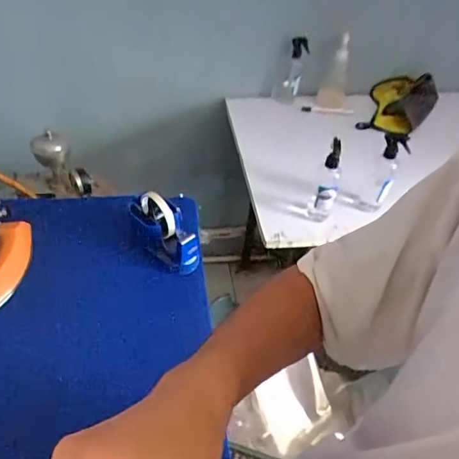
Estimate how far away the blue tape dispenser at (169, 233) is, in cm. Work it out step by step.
Endpoints: (132, 200), (199, 265)
True span ~ 15.9 cm
Span in pixels = sqrt((199 - 132)**2 + (265 - 200)**2) = 93 px
Focal length ~ 460 px
Distance from the camera = focal length * true span / span in pixels = 460 * 15.9 / 93 = 78.6 cm
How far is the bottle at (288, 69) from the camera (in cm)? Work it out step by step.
Endpoints: (305, 35), (281, 102)
True span ~ 19.8 cm
Span in pixels = sqrt((305 - 281)**2 + (102 - 35)**2) = 71 px
Distance from the camera = focal length * true span / span in pixels = 460 * 19.8 / 71 = 128.3 cm
